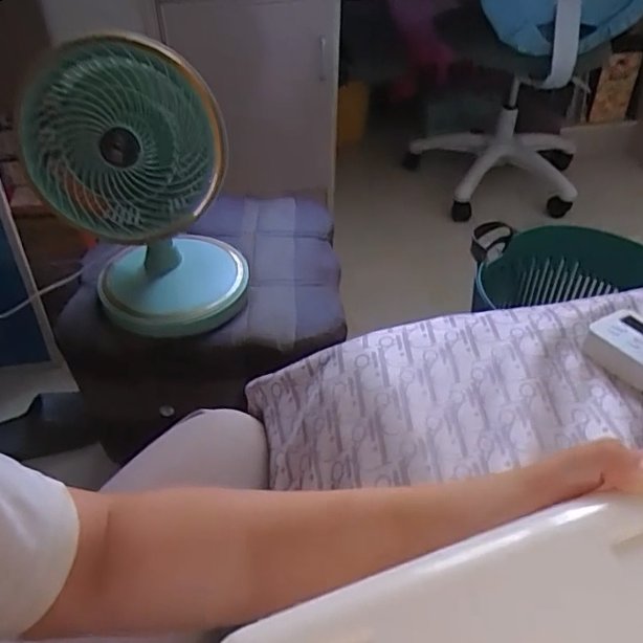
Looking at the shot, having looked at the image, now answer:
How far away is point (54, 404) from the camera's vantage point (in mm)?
1096

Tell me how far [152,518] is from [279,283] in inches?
22.18

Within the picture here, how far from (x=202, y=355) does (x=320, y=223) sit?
1.071 ft

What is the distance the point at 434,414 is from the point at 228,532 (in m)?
0.217

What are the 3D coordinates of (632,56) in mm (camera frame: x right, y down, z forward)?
(935, -800, 1779)

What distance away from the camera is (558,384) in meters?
0.524

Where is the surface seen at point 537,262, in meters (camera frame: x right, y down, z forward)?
(0.412, -0.113, 1.126)

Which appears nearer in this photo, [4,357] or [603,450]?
[603,450]

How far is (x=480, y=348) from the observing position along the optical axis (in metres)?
0.558

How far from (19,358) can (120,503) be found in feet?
3.074

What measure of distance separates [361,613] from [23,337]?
1041 millimetres

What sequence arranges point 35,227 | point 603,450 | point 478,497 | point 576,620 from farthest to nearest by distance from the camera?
point 35,227, point 478,497, point 603,450, point 576,620

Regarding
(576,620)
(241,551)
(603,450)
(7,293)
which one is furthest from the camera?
(7,293)

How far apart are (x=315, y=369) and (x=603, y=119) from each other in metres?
1.759

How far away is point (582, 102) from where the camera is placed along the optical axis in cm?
176.6

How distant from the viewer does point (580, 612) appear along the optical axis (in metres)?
0.220

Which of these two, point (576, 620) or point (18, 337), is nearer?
point (576, 620)

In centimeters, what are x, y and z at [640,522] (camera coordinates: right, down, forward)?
(13.0, 8.2, 24.1)

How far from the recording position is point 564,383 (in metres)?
0.526

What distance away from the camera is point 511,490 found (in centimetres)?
28.1

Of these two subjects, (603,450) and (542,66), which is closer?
(603,450)

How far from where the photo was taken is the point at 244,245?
959 mm

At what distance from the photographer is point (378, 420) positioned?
505 mm
